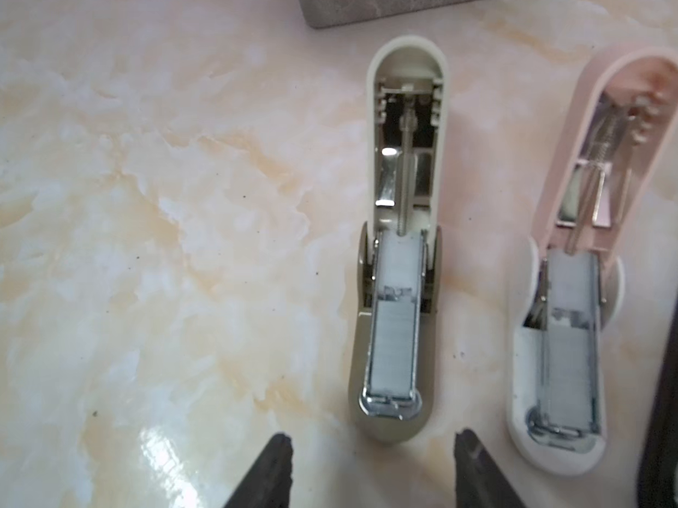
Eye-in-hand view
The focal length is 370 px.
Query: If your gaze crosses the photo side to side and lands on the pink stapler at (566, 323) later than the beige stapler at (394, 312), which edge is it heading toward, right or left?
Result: Right
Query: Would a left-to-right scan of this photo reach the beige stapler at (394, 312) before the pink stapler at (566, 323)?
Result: Yes
